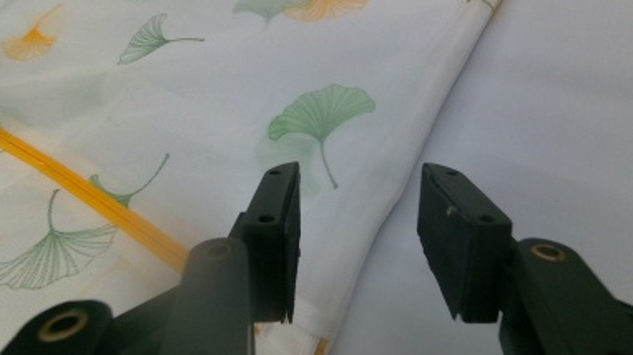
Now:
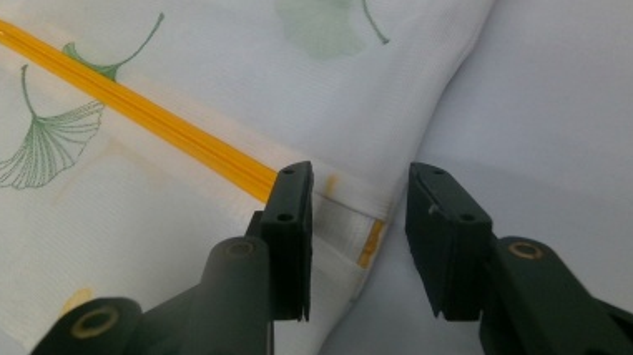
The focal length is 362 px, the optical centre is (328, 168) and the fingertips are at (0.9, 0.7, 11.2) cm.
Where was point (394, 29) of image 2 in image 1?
[343, 176]
